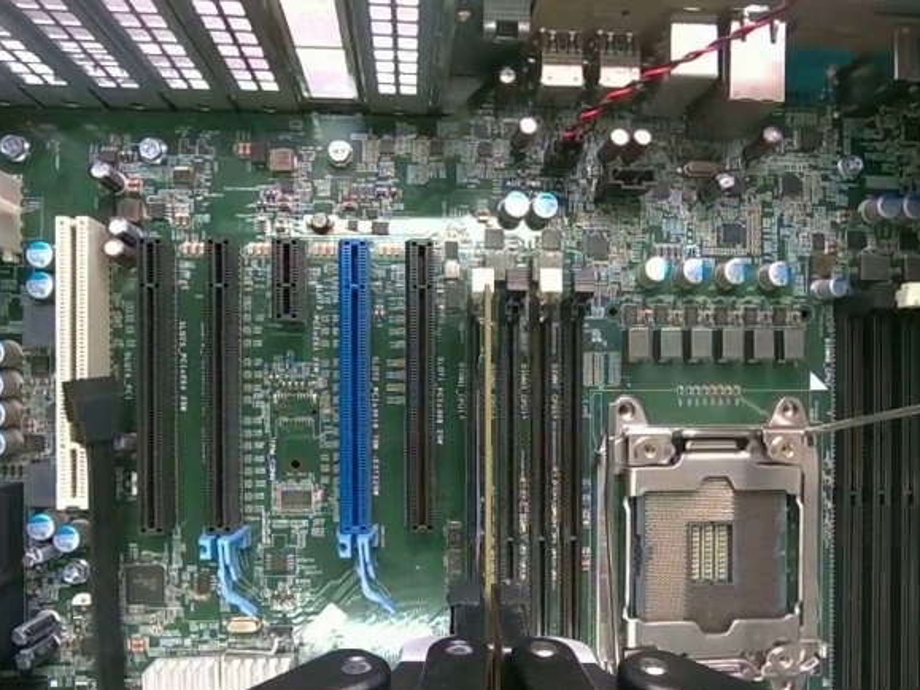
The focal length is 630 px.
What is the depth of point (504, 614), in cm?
12.4
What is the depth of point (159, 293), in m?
0.188
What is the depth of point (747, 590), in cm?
20.5
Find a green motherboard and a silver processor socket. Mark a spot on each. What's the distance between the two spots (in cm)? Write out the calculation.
Green motherboard: at (312, 209), depth ≈ 19.9 cm
Silver processor socket: at (712, 547), depth ≈ 20.4 cm
Gap across the image ≈ 17.0 cm
Depth gap = 20.4 - 19.9 = 0.5 cm
Total distance = √(gap across the image² + depth gap²) = √(17.0² + 0.5²) = 17.0 cm
